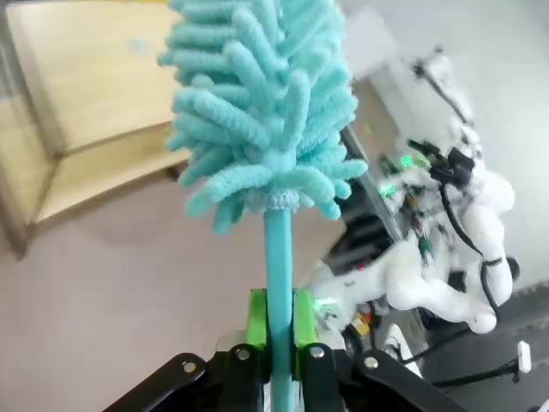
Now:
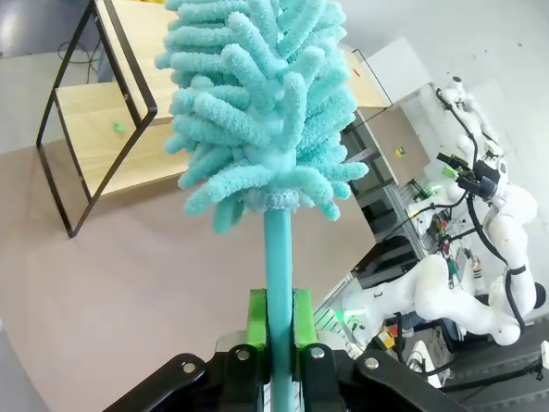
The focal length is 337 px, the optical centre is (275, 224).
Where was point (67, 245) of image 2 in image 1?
[15, 268]
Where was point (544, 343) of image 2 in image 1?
[521, 344]
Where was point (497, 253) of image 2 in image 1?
[472, 244]
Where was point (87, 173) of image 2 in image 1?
[22, 198]
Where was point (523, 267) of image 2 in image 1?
[499, 258]
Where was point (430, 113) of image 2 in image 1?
[401, 85]
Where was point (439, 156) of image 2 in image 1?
[410, 143]
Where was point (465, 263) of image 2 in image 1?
[439, 240]
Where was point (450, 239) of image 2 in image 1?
[423, 216]
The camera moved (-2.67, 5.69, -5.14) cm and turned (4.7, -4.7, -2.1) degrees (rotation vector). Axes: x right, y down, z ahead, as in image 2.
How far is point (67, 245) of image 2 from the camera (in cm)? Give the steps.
In image 1: (15, 268)
Lens distortion: too large to triangulate
Estimated depth ≈ 50.6 cm
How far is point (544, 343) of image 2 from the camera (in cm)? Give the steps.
In image 1: (521, 344)
Lens distortion: too large to triangulate
Estimated depth ≈ 51.9 cm
